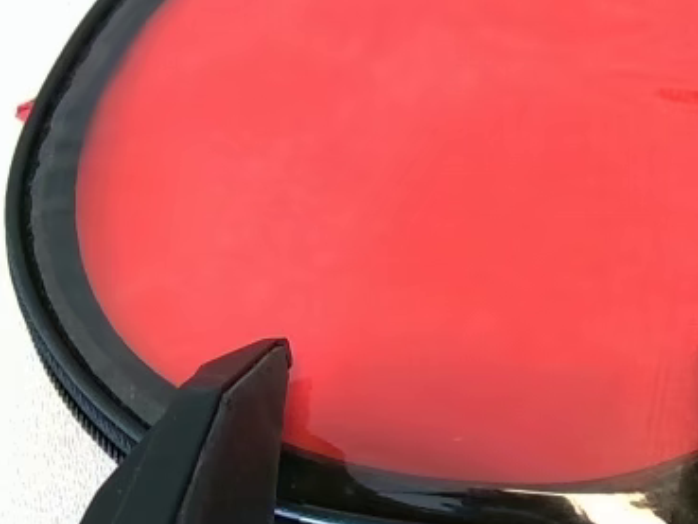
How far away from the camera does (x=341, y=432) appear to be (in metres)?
0.12

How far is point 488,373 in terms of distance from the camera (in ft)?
0.42

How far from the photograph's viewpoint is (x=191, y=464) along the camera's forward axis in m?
0.09

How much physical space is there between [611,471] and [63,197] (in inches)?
4.77

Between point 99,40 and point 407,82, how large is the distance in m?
0.07

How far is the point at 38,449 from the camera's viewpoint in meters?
0.15

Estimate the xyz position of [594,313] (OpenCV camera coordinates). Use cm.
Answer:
(4.4, 0.9, 12.9)

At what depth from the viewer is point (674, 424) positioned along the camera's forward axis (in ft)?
0.37

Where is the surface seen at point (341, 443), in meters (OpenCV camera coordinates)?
(-0.001, 0.030, 0.123)

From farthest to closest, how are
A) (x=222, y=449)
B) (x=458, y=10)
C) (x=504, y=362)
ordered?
(x=458, y=10) > (x=504, y=362) > (x=222, y=449)

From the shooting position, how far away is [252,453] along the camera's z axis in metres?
0.10

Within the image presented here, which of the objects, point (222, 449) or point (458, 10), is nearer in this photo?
point (222, 449)

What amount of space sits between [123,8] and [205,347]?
96mm

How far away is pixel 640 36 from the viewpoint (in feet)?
0.52

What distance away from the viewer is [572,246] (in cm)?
13.7

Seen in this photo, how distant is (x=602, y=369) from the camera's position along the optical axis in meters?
0.12

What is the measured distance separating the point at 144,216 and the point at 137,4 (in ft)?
0.20

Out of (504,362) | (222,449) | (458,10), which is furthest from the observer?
(458,10)

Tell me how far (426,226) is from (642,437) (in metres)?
0.06

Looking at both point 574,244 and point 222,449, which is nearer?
point 222,449

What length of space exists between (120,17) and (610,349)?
0.14 m

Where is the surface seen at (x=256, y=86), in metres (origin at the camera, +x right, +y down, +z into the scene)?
(-0.020, -0.039, 0.174)
